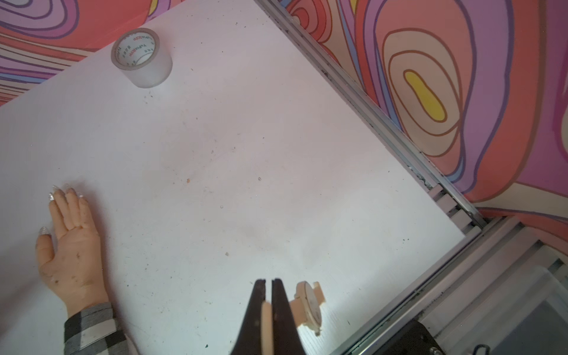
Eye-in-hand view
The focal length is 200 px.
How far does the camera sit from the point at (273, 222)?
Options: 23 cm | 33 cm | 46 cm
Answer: 33 cm
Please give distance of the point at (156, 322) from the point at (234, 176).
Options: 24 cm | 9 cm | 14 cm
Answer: 24 cm
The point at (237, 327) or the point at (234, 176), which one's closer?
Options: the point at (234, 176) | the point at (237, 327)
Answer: the point at (237, 327)
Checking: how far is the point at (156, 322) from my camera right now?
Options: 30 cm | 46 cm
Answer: 30 cm
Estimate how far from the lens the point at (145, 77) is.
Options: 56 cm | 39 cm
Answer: 39 cm
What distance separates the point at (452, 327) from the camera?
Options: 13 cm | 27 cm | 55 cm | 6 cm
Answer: 27 cm
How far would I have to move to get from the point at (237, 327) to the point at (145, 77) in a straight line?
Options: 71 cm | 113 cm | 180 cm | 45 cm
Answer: 45 cm
